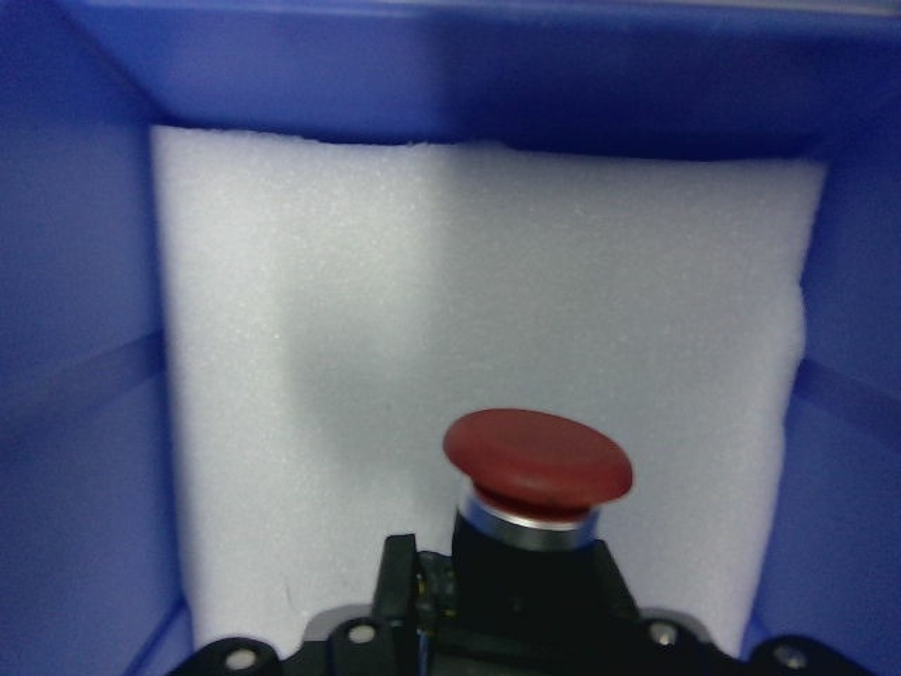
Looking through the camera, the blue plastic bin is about 6.0 inches away.
